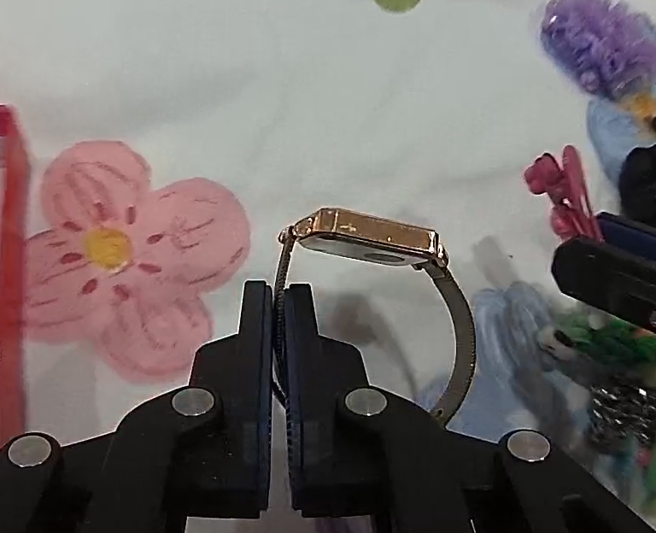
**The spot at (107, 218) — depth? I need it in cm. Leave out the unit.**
16.1

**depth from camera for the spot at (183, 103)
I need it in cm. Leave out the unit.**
17.9

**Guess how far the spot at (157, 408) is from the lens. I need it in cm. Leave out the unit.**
7.9

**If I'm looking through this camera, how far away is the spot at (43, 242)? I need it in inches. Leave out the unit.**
6.0

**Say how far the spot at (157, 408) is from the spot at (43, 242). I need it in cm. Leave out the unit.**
10.1

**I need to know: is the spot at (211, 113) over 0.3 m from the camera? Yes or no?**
no

